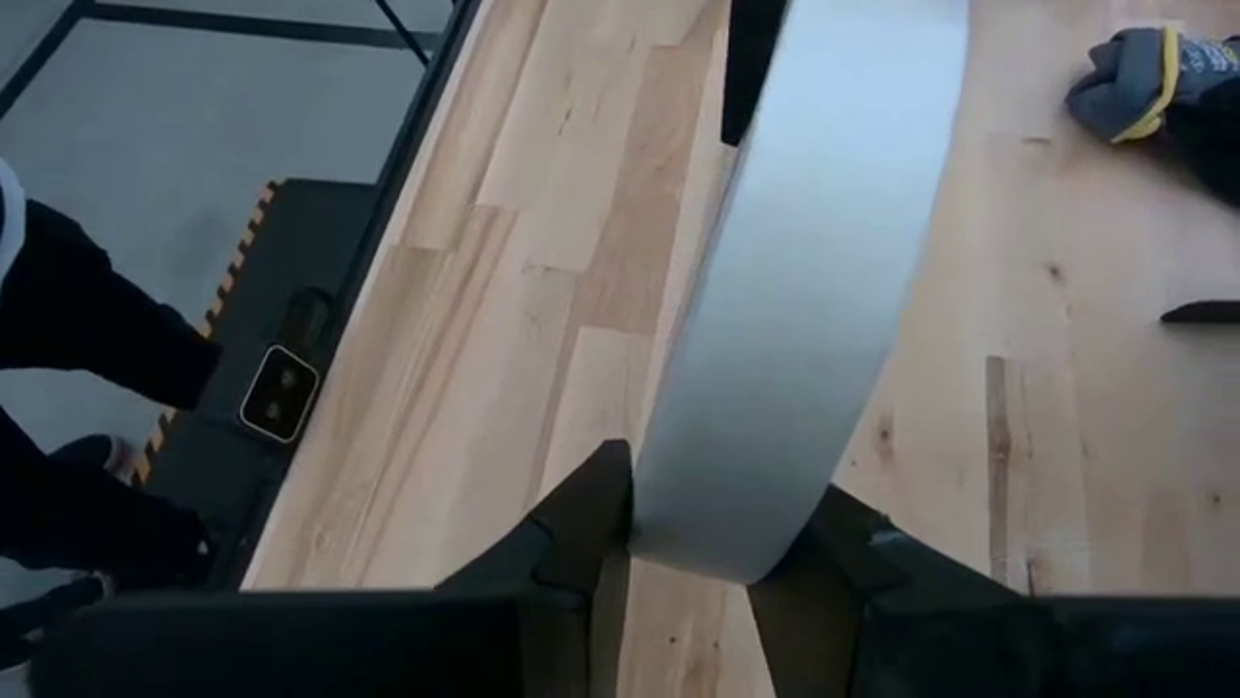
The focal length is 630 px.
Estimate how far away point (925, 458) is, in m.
0.318
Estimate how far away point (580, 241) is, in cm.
39.0
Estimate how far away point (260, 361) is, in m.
0.311
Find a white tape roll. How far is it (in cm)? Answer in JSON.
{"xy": [810, 260], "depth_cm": 6.0}
